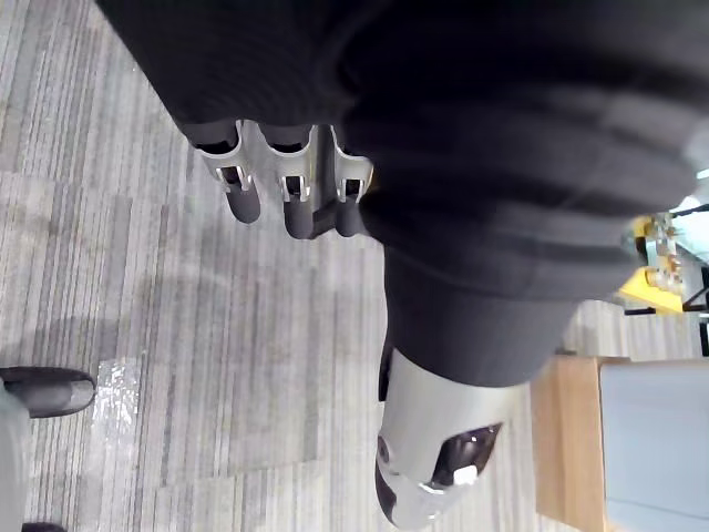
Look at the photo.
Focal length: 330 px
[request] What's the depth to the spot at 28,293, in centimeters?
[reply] Depth: 48.8 centimeters.
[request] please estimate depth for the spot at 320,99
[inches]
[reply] 2.6 inches from the camera.
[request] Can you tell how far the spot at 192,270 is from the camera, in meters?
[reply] That's 0.598 meters.
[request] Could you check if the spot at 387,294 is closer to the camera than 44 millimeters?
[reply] nope
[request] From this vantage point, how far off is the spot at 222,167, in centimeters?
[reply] It's 13.4 centimeters away.
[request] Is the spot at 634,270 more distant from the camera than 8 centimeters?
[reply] nope
